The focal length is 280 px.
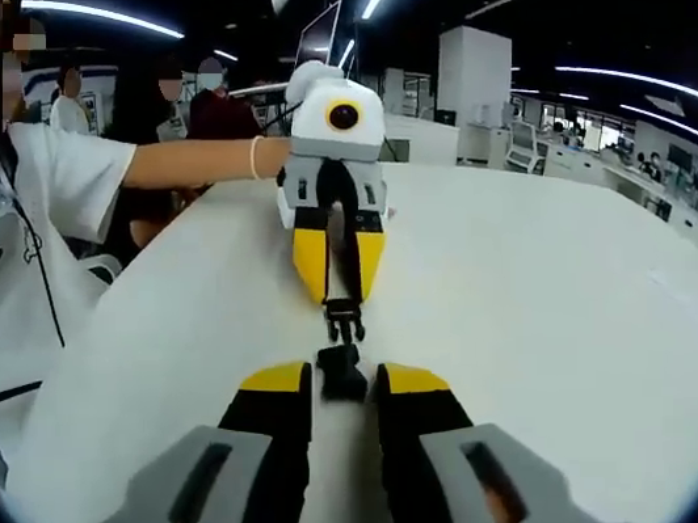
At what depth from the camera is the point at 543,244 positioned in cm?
24.7

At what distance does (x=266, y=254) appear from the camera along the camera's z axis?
228mm

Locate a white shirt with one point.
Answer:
[53, 182]

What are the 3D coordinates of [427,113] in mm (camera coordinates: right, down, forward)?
(1611, -3015, 4915)

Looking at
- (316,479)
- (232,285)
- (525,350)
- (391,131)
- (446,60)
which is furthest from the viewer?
(446,60)

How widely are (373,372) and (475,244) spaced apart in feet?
0.567

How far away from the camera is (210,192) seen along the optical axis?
37.4 centimetres

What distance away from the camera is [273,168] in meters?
0.297

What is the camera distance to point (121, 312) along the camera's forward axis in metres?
0.150

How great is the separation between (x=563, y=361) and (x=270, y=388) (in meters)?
0.160

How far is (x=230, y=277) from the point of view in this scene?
0.198 metres

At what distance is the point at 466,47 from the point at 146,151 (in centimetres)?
492.7

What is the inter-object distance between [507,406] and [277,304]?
148 mm

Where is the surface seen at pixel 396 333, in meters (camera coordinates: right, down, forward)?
(0.027, 0.041, 0.153)

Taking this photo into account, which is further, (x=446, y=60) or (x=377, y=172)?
(x=446, y=60)

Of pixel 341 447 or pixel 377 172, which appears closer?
pixel 341 447

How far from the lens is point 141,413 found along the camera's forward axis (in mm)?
94

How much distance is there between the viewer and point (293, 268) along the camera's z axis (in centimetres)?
21.1
